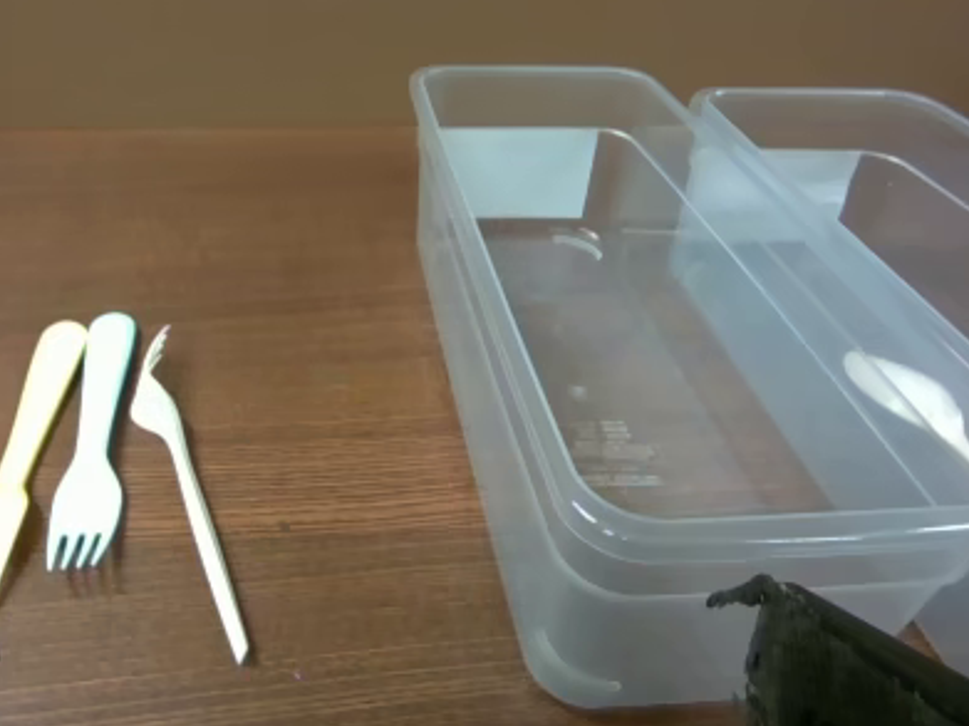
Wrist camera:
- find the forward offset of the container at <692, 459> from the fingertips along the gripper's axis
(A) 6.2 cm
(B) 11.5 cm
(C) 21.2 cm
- (C)
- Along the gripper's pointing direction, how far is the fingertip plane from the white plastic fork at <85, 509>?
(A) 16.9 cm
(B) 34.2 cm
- (A)
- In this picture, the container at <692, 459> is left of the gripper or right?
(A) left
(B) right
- (B)
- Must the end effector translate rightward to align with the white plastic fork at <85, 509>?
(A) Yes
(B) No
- (B)
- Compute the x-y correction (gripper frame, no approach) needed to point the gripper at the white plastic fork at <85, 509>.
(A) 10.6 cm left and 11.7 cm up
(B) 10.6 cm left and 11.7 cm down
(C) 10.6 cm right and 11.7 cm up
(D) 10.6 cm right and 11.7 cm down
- (B)
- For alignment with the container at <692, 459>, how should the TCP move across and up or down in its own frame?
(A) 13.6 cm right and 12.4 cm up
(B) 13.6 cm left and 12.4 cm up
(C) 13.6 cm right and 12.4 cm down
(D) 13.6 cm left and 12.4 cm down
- (C)
